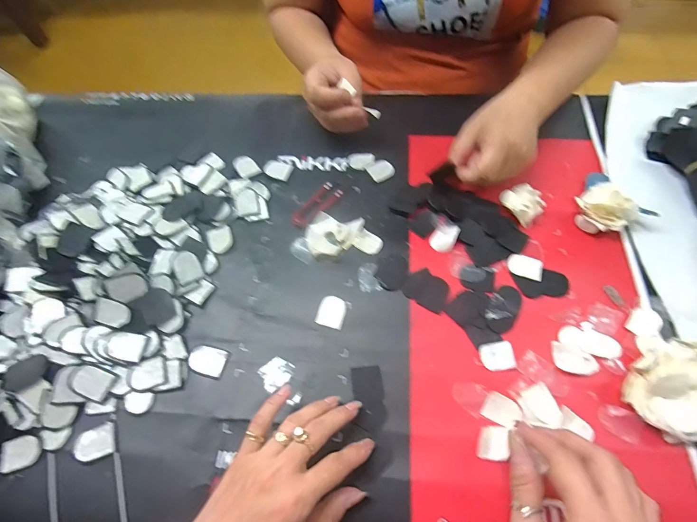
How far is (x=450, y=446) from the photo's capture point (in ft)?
0.997

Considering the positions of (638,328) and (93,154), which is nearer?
(638,328)

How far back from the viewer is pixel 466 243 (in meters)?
0.383

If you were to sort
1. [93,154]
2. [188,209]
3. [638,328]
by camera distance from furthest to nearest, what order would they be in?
[93,154]
[188,209]
[638,328]

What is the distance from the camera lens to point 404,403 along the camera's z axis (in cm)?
32.2

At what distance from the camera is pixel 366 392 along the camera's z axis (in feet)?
1.069

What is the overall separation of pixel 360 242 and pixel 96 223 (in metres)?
0.276

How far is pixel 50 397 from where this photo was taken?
313mm

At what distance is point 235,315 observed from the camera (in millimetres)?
361

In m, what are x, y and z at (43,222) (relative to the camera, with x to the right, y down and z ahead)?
(-0.303, -0.038, 0.365)

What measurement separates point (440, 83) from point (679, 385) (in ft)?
1.425

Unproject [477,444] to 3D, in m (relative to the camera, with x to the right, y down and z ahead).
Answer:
(0.106, 0.151, 0.303)

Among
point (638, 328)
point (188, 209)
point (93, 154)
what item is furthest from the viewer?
point (93, 154)

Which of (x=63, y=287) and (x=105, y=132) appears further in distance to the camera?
(x=105, y=132)

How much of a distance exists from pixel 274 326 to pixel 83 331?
17.0cm

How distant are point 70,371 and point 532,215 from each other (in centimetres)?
46.1

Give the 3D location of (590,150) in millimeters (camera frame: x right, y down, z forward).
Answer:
(289, -132, 437)

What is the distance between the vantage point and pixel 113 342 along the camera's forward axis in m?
0.335

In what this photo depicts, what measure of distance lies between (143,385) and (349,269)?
216 mm

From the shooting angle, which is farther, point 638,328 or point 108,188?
point 108,188

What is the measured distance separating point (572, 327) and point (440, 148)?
23.9 centimetres

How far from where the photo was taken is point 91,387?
0.323m

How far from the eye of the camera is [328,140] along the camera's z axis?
487 millimetres
